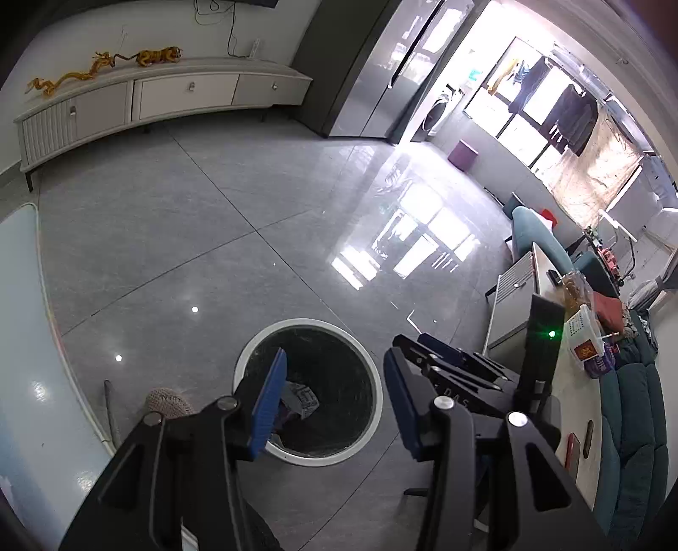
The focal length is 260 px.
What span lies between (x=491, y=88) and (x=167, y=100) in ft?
11.811

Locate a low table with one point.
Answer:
[578,396]

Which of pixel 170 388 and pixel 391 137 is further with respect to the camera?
pixel 391 137

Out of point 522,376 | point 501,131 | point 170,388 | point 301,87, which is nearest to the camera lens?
point 522,376

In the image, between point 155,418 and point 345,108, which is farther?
point 345,108

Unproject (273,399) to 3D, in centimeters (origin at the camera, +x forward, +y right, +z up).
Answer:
(9.5, -2.5, -4.5)

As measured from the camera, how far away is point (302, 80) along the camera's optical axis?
137.3cm

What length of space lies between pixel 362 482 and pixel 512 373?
55.0cm

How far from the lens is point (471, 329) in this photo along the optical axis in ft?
3.569

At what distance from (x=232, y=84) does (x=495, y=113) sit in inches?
134.18

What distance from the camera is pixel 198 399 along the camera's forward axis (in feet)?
1.701

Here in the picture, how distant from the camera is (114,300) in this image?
1.763ft

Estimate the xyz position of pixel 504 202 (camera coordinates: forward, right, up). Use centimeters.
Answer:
(300.2, 240.1, 118.1)

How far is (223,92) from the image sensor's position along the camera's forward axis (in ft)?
3.498

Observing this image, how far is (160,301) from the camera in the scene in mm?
609

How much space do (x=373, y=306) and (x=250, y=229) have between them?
1.721 ft

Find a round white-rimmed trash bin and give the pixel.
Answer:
(356,339)

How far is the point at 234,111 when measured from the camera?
1457 millimetres

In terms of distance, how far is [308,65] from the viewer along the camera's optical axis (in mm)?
1373
